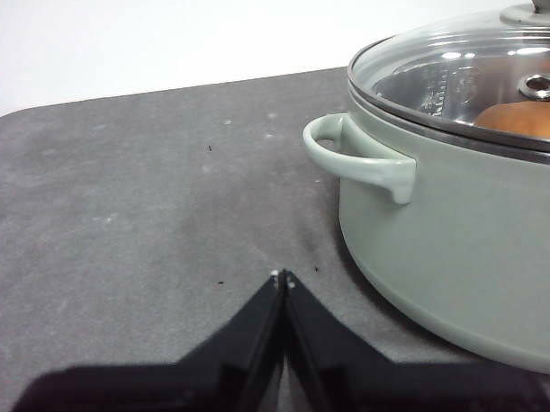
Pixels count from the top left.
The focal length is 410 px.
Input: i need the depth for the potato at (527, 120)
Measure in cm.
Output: Depth: 26.7 cm.
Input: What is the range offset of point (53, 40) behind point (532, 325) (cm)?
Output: About 47.9 cm further away.
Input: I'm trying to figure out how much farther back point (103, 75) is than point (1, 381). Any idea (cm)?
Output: by 44.9 cm
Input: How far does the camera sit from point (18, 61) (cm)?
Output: Maybe 66.9 cm.
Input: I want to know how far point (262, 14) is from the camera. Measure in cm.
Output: Looks like 70.7 cm.
